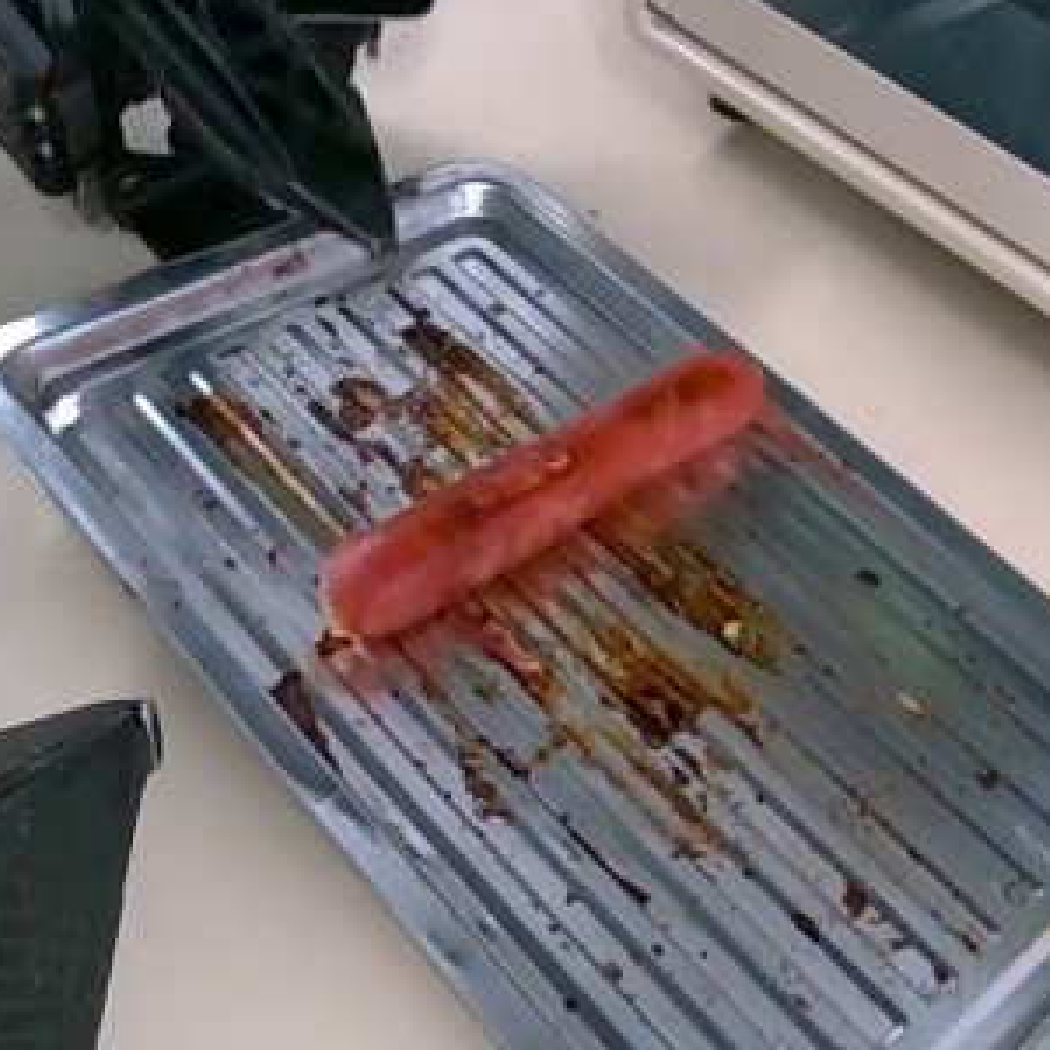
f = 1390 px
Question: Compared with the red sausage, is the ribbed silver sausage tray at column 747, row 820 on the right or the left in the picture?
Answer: Right.

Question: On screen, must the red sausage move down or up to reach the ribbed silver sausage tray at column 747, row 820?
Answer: Down.

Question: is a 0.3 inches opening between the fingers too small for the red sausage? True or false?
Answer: True.

